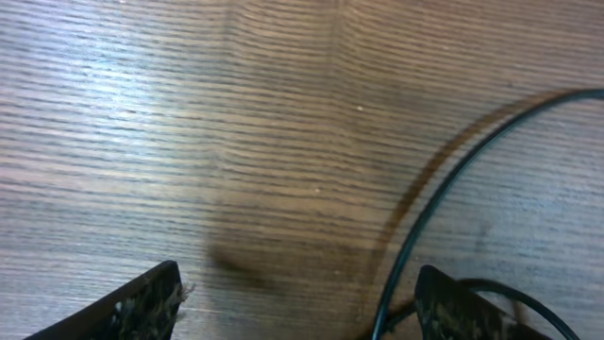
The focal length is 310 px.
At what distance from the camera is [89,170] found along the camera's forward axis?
4.24 inches

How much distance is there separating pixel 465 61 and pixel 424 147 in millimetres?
34

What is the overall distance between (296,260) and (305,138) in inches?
1.77

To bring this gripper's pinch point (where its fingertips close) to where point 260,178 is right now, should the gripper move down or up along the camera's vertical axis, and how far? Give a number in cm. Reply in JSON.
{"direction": "up", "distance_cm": 3.1}

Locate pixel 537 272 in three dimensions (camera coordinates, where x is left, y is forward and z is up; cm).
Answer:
(-9.2, 11.8, -4.0)

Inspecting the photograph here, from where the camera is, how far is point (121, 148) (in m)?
0.108

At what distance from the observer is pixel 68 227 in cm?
10.9

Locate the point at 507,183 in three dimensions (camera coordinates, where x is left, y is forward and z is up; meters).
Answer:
(-0.077, 0.115, -0.005)

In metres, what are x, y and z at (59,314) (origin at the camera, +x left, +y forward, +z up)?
(0.090, 0.112, -0.053)

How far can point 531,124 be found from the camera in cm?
11.3

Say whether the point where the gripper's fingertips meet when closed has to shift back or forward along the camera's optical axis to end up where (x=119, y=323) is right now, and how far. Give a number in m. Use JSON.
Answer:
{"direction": "back", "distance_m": 0.031}

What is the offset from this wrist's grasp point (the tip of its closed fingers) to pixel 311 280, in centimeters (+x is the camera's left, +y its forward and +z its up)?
(-0.4, 1.9, -0.8)

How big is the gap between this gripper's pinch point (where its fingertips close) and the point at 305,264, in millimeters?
19

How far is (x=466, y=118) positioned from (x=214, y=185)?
95 mm

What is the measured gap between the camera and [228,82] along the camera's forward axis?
10.7 centimetres

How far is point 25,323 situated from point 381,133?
0.148 m

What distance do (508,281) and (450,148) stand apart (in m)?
0.058

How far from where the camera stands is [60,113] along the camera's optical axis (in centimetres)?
10.6

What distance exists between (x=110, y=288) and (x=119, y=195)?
35mm

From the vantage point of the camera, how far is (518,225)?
11.6 cm

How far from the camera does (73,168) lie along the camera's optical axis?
10.7cm

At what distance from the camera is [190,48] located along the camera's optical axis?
0.106m
